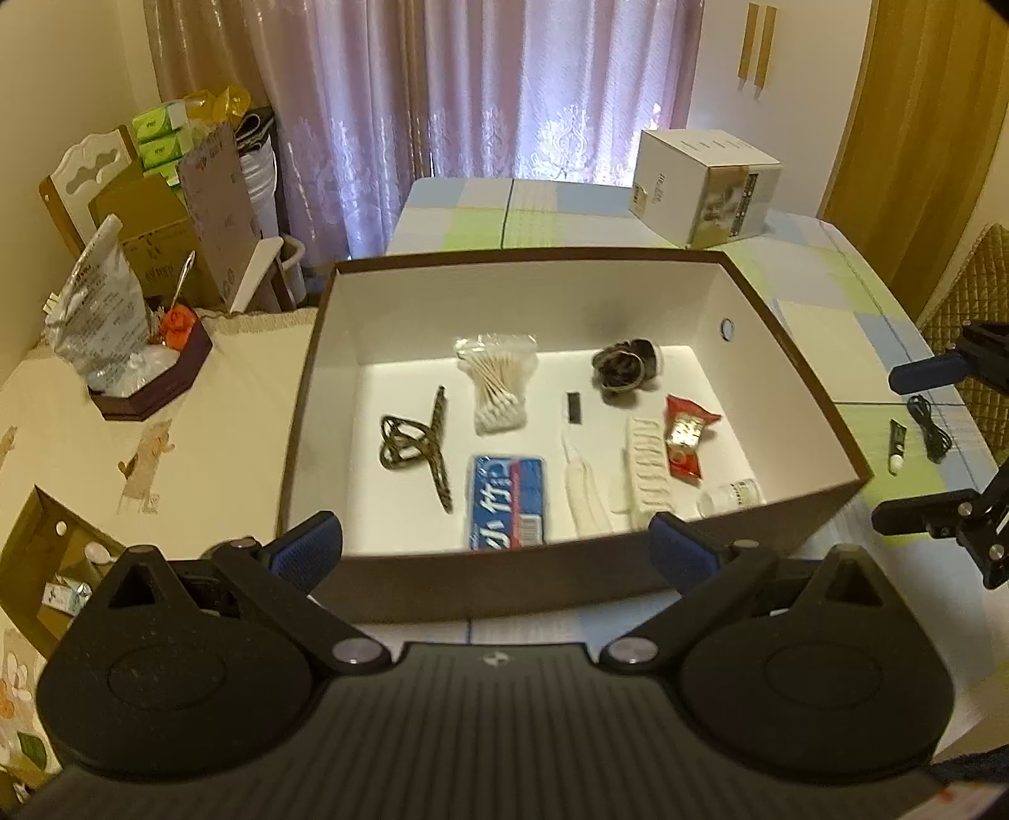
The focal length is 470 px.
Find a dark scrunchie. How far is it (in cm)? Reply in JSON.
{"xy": [628, 373], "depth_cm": 39.2}
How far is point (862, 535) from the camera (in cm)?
31.6
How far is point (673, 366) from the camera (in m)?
0.447
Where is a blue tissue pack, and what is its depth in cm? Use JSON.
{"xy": [508, 502], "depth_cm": 31.3}
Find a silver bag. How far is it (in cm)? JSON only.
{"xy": [105, 312], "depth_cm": 71.9}
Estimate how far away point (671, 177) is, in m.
0.551
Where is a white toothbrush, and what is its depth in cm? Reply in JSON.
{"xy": [581, 470], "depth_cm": 36.0}
